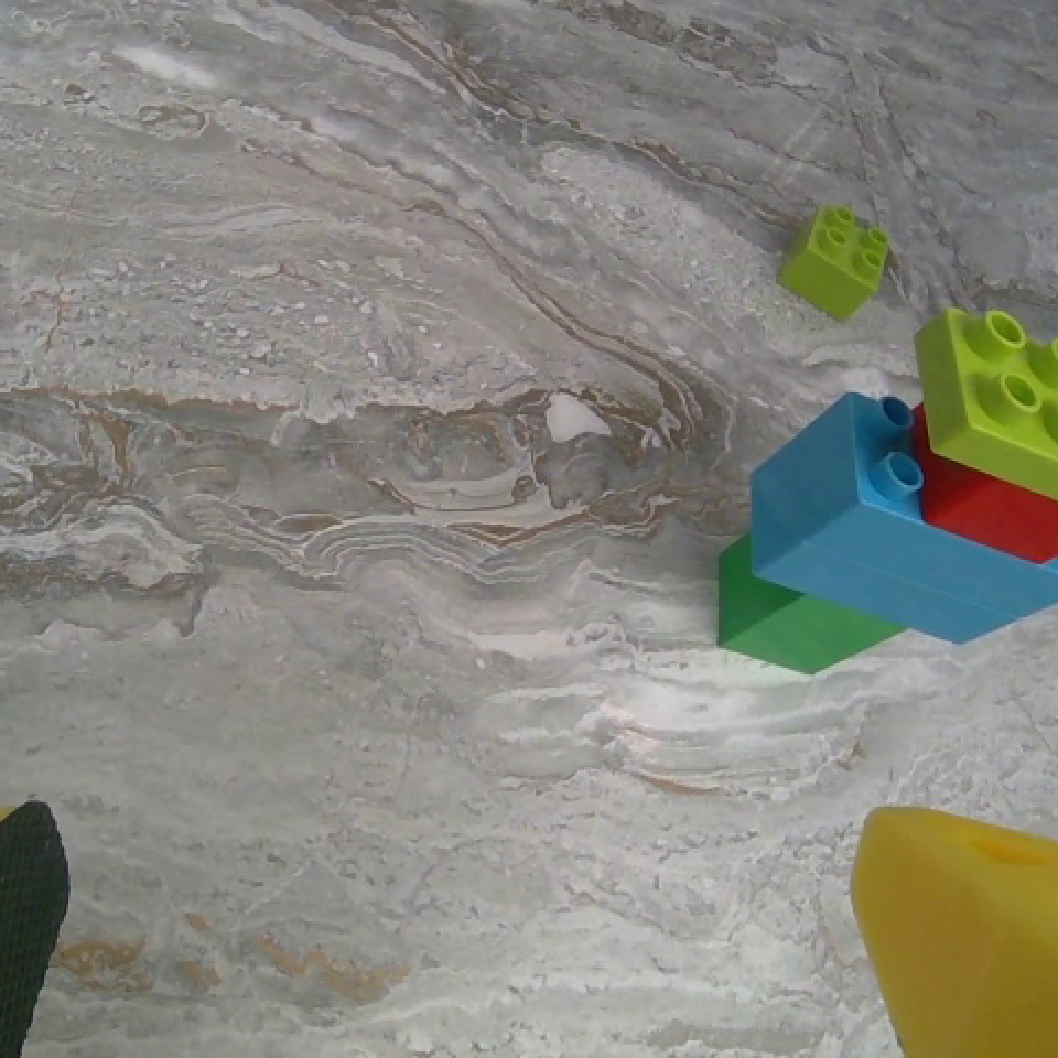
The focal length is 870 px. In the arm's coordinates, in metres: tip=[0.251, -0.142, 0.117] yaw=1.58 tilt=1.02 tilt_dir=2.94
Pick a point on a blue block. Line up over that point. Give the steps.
Blue block: at (893, 541)
Spot straight below the gripper: (298, 944)
Gap right in the picture ≈ 0.115 m
Gap up in the picture ≈ 0.079 m
Picture right, in the arm's axes = (cos(yaw), sin(yaw)) = (cos(1.58), sin(1.58)) = (-0.009, 1.000)
Picture up, in the arm's axes = (-sin(yaw), cos(yaw)) = (-1.000, -0.009)
Move = gap right * picture right + gap up * picture up = 0.115 * (-0.009, 1.000) + 0.079 * (-1.000, -0.009) = (-0.080, 0.114) m
Goal = tip + move = (0.251, -0.142) + (-0.080, 0.114) = (0.171, -0.028) m
Distance to move = sqrt((-0.080)^2 + 0.114^2) = 0.139 m
Lined up before moving (within 0.02 m)? 0.139 >= 0.02, so no
